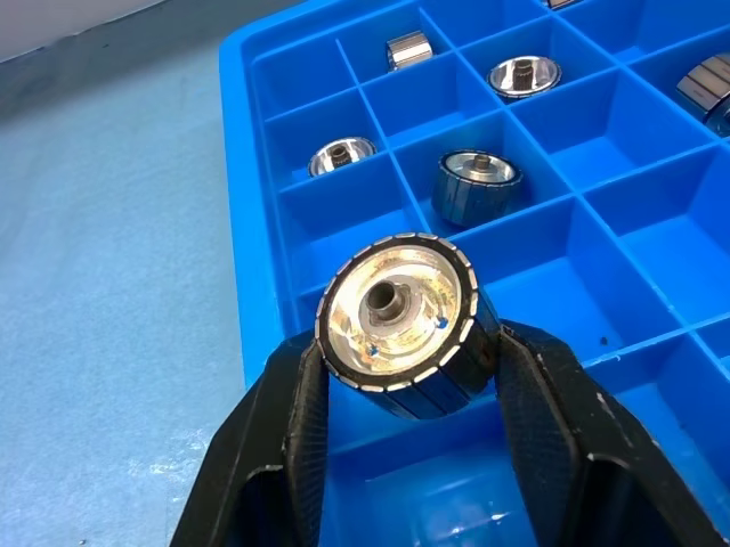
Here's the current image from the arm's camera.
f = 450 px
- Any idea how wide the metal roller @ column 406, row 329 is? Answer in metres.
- 0.034 m
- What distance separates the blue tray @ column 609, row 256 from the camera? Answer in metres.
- 0.139 m
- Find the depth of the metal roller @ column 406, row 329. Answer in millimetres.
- 94 mm
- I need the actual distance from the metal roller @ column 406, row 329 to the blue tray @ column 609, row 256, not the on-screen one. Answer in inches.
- 3.3 in
